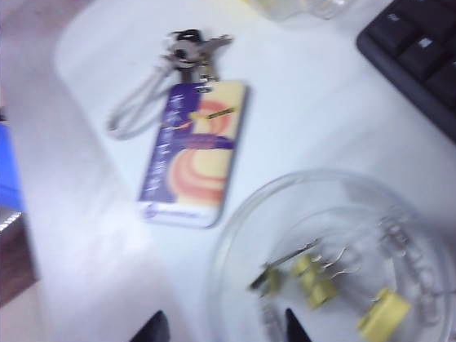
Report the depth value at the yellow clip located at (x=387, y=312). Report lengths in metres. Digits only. 0.175
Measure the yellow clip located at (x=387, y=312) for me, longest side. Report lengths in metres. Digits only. 0.026
